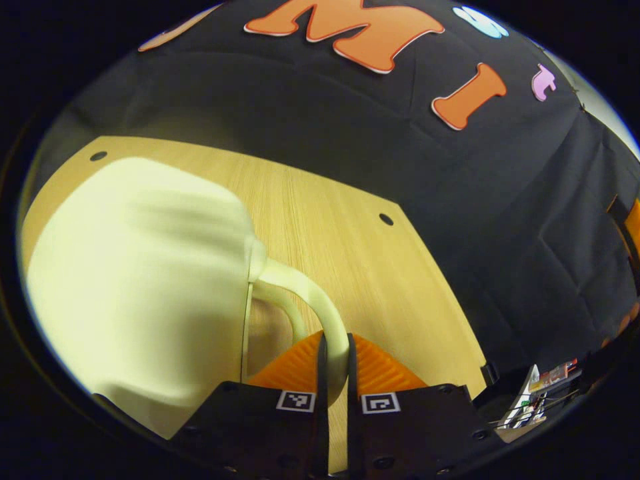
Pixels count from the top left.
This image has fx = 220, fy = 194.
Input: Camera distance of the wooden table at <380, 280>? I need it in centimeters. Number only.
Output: 45.5
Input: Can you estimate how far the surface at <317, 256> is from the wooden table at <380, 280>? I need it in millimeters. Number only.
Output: 158
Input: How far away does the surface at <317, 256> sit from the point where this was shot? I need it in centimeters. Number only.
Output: 42.5
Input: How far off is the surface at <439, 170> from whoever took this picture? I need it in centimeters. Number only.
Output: 62.1
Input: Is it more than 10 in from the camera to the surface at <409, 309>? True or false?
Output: True.
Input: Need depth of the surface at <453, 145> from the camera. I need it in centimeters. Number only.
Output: 53.3
